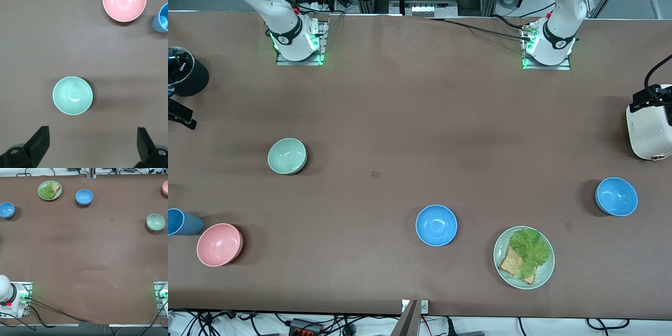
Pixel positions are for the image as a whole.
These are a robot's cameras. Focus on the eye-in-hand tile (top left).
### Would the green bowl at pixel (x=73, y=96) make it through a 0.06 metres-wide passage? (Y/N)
N

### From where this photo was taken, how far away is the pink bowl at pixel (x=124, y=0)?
0.494 metres

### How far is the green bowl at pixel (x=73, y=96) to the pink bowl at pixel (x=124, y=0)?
0.379 metres

